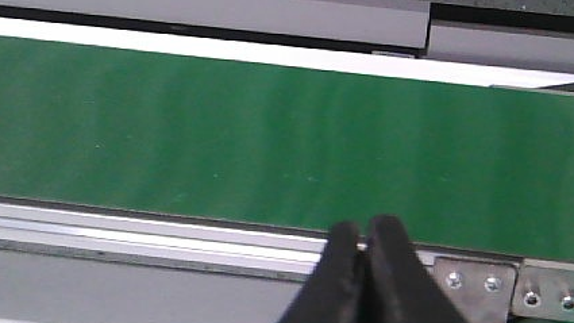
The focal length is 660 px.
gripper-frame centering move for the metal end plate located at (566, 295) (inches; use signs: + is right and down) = 3.1, 4.0
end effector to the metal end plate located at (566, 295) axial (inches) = 5.0
